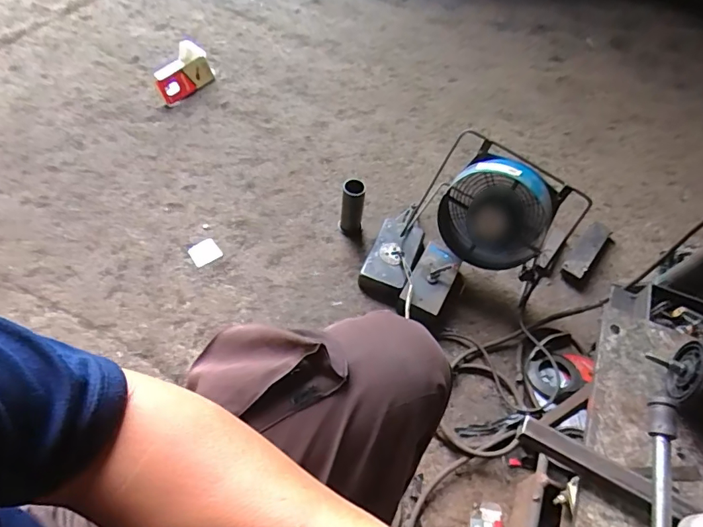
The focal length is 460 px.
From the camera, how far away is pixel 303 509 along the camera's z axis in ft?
0.901

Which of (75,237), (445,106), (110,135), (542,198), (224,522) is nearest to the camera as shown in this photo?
(224,522)

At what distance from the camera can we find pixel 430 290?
2.960ft

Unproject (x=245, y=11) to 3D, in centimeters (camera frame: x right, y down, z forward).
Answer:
(-31.0, -73.4, 135.0)

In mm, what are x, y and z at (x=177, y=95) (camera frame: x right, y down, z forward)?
(-447, -433, 1191)

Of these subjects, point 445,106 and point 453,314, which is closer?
point 453,314

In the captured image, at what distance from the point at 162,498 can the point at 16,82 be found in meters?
1.306

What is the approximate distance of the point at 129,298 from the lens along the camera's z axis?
2.939ft

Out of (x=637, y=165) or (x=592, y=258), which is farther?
(x=637, y=165)

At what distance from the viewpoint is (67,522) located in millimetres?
359

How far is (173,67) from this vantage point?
50.27 inches

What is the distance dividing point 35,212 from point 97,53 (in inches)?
20.41

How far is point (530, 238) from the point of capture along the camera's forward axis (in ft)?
2.906

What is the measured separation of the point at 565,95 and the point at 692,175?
402mm

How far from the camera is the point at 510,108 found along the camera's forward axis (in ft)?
4.310

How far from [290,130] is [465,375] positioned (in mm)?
737

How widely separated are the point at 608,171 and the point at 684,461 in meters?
0.870

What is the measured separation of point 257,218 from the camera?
1.030m

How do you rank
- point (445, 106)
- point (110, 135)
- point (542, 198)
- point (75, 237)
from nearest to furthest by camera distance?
point (542, 198) < point (75, 237) < point (110, 135) < point (445, 106)

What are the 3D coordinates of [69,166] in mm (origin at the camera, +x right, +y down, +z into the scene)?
(-636, -219, 1045)

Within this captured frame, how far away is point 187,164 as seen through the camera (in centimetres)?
108.6

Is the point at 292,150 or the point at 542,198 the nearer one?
the point at 542,198

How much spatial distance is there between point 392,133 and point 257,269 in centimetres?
52.4
